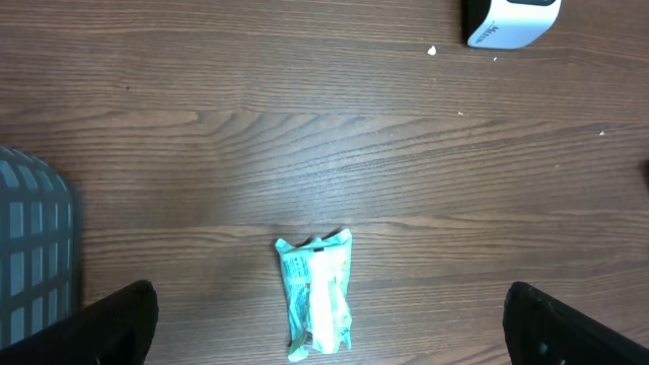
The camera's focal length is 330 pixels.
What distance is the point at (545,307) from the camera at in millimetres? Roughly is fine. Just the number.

75

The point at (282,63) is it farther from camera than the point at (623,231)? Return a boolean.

false

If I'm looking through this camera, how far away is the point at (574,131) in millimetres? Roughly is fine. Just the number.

442

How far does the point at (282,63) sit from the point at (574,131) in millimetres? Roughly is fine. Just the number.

398

